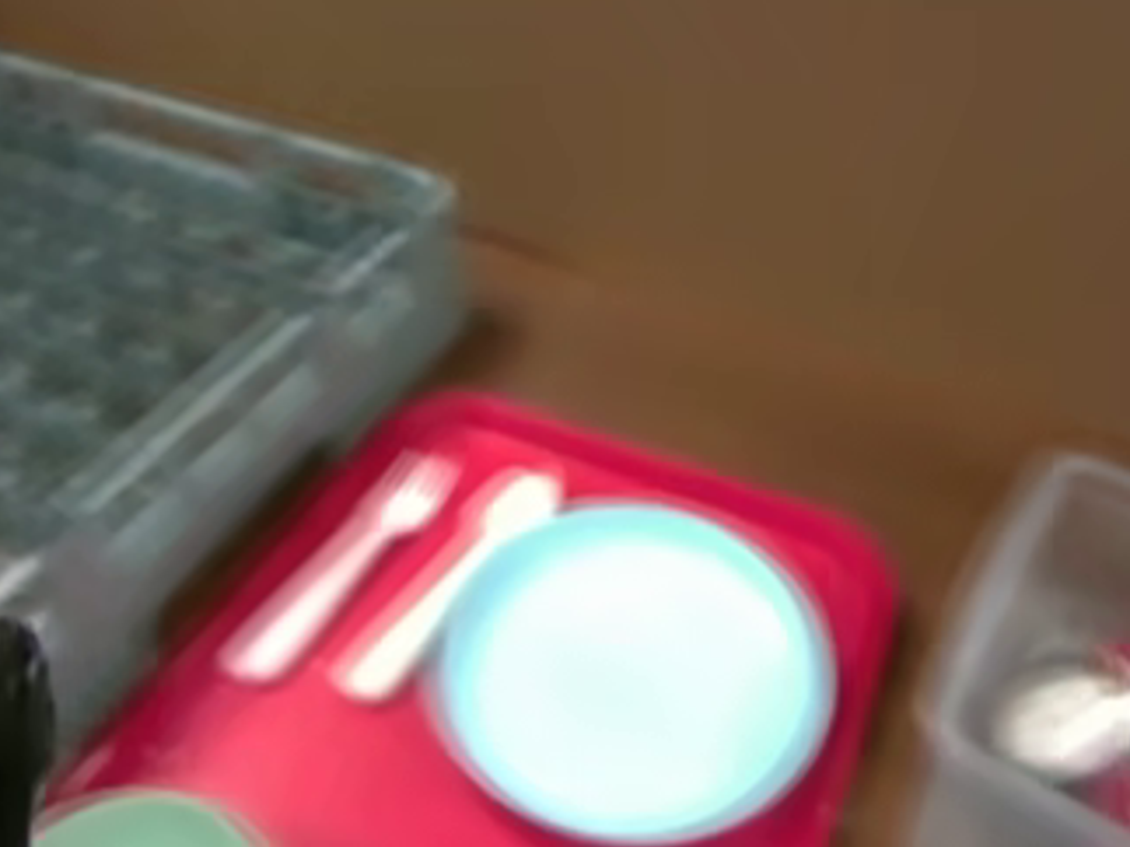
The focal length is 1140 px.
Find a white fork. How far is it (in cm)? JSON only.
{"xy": [400, 509], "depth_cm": 62.2}
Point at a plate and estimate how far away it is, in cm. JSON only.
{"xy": [631, 670], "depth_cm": 54.6}
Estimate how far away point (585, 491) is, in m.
0.639
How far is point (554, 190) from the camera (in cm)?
80.1
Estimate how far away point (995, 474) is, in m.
0.663
